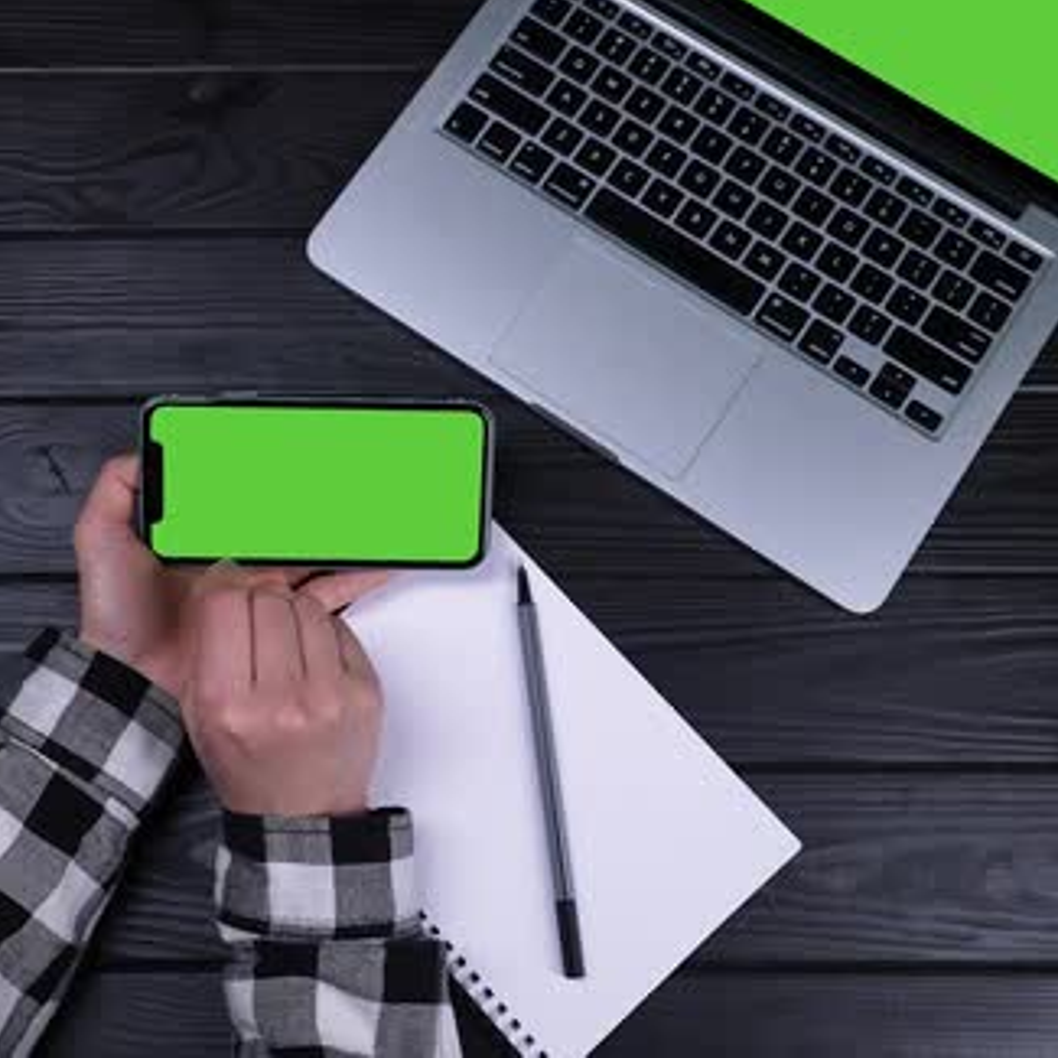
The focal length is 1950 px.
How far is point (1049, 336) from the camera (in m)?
0.869
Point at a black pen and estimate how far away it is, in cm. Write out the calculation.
Position in the image: (548, 786)
Edges: (519, 568), (574, 978)
Apparent span = sqrt((574 - 519)**2 + (978 - 568)**2) = 414 px
Actual span ~ 17.6 cm
Depth = focal length * actual span / apparent span = 1950 * 17.6 / 414 = 82.9 cm
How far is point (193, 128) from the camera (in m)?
0.899
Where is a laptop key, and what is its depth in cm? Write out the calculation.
Position in the image: (675, 252)
Edges: (594, 200), (756, 304)
Apparent span = sqrt((756 - 594)**2 + (304 - 200)**2) = 193 px
Actual span ~ 8.5 cm
Depth = focal length * actual span / apparent span = 1950 * 8.5 / 193 = 85.9 cm
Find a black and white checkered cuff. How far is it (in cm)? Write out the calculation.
Position in the image: (317, 877)
Edges: (219, 880), (411, 874)
Apparent span = sqrt((411 - 219)**2 + (880 - 874)**2) = 192 px
Actual span ~ 7.9 cm
Depth = focal length * actual span / apparent span = 1950 * 7.9 / 192 = 80.2 cm
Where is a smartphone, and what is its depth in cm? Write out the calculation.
Position in the image: (317, 483)
Edges: (144, 480), (489, 483)
Apparent span = sqrt((489 - 144)**2 + (483 - 480)**2) = 345 px
Actual span ~ 14.7 cm
Depth = focal length * actual span / apparent span = 1950 * 14.7 / 345 = 83.1 cm
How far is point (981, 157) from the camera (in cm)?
80.3
